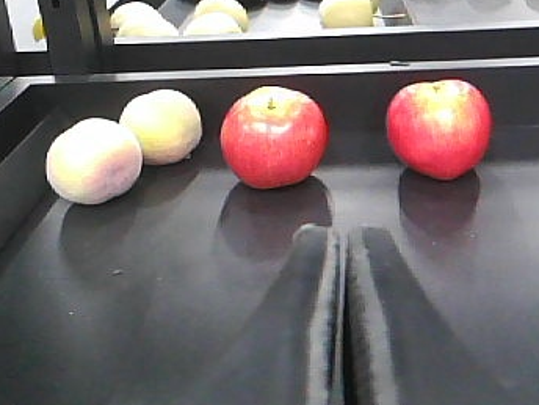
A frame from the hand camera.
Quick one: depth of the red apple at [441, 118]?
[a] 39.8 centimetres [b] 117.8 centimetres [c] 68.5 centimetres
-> c
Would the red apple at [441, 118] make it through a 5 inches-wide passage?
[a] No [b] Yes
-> b
